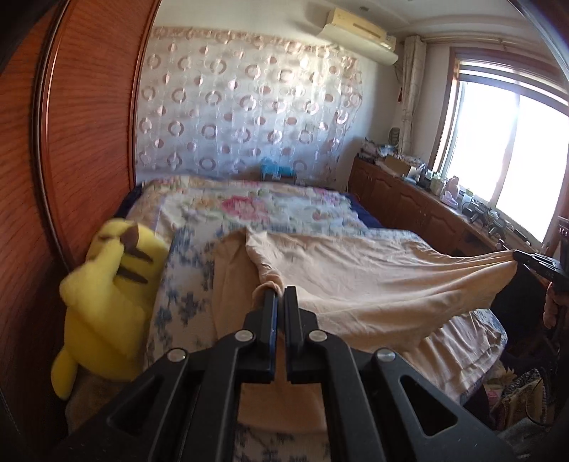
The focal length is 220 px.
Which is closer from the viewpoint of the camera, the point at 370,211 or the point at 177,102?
the point at 177,102

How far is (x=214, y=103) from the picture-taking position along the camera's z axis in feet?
5.34

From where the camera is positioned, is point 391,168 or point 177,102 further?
point 391,168

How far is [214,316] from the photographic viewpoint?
0.833 ft

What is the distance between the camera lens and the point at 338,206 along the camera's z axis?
1.44m

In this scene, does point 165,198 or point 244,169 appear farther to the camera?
point 244,169

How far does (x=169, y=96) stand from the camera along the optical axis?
57.28 inches

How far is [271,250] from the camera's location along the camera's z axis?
382 millimetres

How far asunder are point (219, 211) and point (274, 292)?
1.02 meters

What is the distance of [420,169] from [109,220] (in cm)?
236.0

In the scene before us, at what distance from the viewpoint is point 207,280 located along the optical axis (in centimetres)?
30.8

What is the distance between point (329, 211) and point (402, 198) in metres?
0.84

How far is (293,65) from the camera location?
158.4cm

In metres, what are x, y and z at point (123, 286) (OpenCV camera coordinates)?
(-0.316, 0.101, 0.345)

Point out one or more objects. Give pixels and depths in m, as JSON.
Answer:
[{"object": "bright yellow plush toy", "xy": [110, 306], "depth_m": 0.276}, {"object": "pale peach cotton garment", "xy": [373, 281], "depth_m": 0.359}]

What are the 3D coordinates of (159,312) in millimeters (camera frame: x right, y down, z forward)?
(-157, 98, 236)

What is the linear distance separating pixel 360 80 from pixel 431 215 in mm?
1565

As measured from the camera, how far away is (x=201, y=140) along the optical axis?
177.5cm
